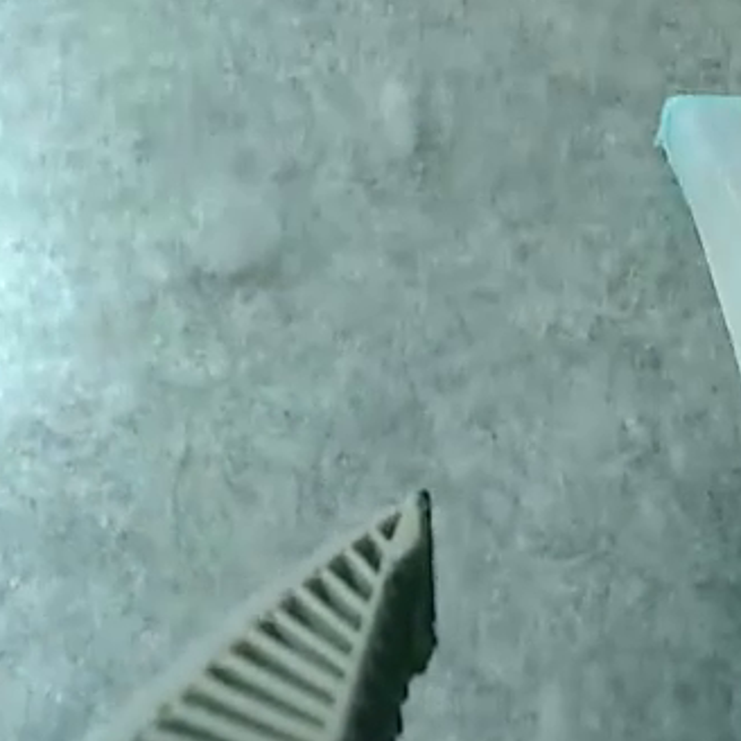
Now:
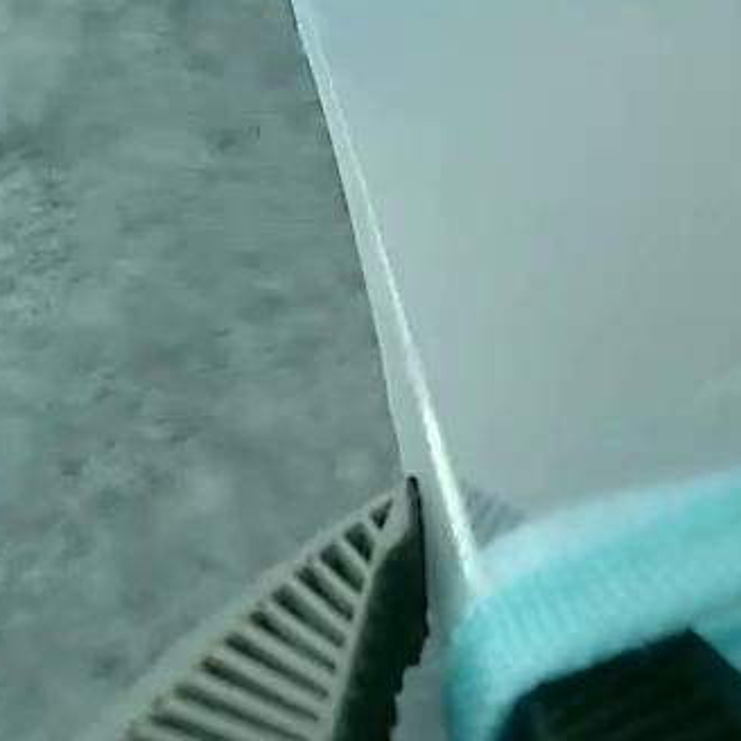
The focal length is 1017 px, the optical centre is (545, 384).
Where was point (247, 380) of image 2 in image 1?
[428, 433]
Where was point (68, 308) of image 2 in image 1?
[294, 389]
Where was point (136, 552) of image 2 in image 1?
hidden
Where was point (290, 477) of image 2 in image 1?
[466, 504]
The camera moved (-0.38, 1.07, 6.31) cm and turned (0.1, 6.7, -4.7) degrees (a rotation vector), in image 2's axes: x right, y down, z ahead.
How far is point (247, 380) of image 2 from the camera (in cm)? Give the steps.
In image 1: (428, 433)
Lens distortion: small
Without the rotation = (428, 433) rotated by (-0.1, -6.7, 4.7) degrees = (302, 421)
Shift in x = 302 - 247 = 55 px
Pixels from centre = 302 - 545 = -243 px
Depth = (focal length * move right - pixels from centre * move ahead) / shift = (1017 * (-0.38) - (-243) * 6.31) / 55 = (-386.46 - (-1533.33)) / 55 = 1146.87 / 55 = 20.9 cm
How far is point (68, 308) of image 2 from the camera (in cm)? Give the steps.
In image 1: (294, 389)
Lens distortion: small
Without the rotation = (294, 389) rotated by (-0.1, -6.7, 4.7) degrees = (164, 365)
Shift in x = 164 - 68 = 96 px
Pixels from centre = 164 - 545 = -381 px
Depth = (focal length * move right - pixels from centre * move ahead) / shift = (1017 * (-0.38) - (-381) * 6.31) / 96 = (-386.46 - (-2404.11)) / 96 = 2017.65 / 96 = 21.0 cm
